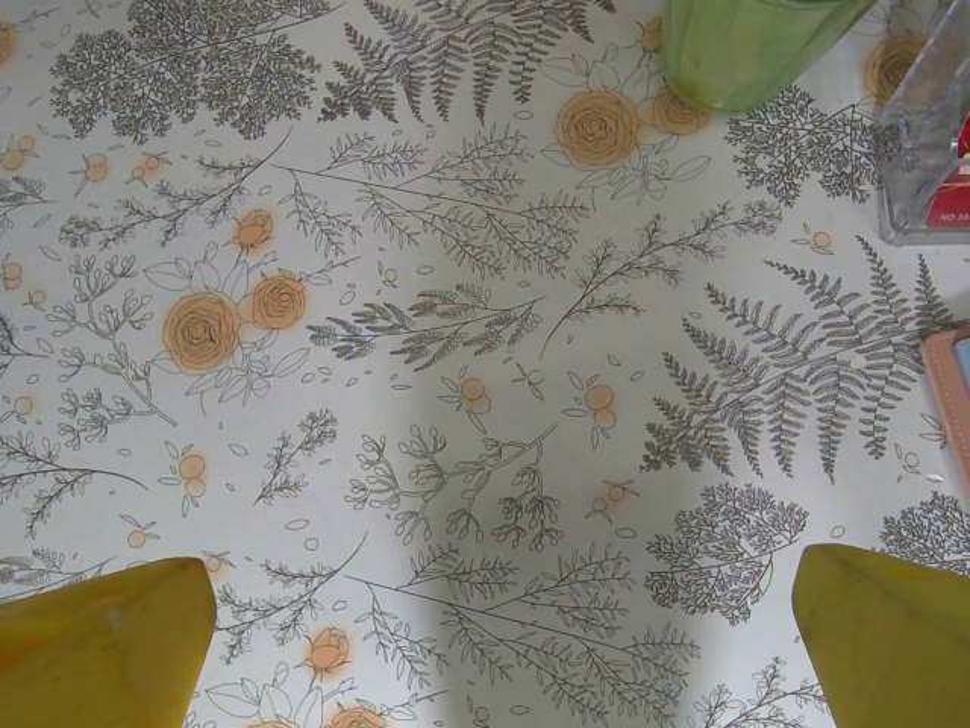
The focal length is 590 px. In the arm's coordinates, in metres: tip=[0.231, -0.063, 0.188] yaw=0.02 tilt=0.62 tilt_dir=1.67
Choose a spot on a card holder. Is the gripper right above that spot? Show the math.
Card holder: pixel (941, 360)
Spot straight below the gripper: (523, 503)
Error right in the picture ~ 0.184 m
Error up in the picture ~ 0.058 m
Picture right, in the arm's axes = (cos(yaw), sin(yaw)) = (cos(0.02), sin(0.02)) = (1.000, 0.020)
Picture up, in the arm's axes = (-sin(yaw), cos(yaw)) = (-0.020, 1.000)
Move = error right * picture right + error up * picture up = 0.184 * (1.000, 0.020) + 0.058 * (-0.020, 1.000) = (0.183, 0.062) m
Goal = tip + move = (0.231, -0.063) + (0.183, 0.062) = (0.414, -0.001) m
Length of the move = sqrt(0.183**2 + 0.062**2) = 0.193 m
Lined up (within 0.02 m)? 0.193 >= 0.02, so no
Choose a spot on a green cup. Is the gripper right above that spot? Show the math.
Green cup: pixel (732, 52)
Spot straight below the gripper: (523, 503)
Error right in the picture ~ 0.087 m
Error up in the picture ~ 0.171 m
Picture right, in the arm's axes = (cos(yaw), sin(yaw)) = (cos(0.02), sin(0.02)) = (1.000, 0.020)
Picture up, in the arm's axes = (-sin(yaw), cos(yaw)) = (-0.020, 1.000)
Move = error right * picture right + error up * picture up = 0.087 * (1.000, 0.020) + 0.171 * (-0.020, 1.000) = (0.084, 0.173) m
Goal = tip + move = (0.231, -0.063) + (0.084, 0.173) = (0.315, 0.110) m
Length of the move = sqrt(0.084**2 + 0.173**2) = 0.192 m
Lined up (within 0.02 m)? 0.192 >= 0.02, so no
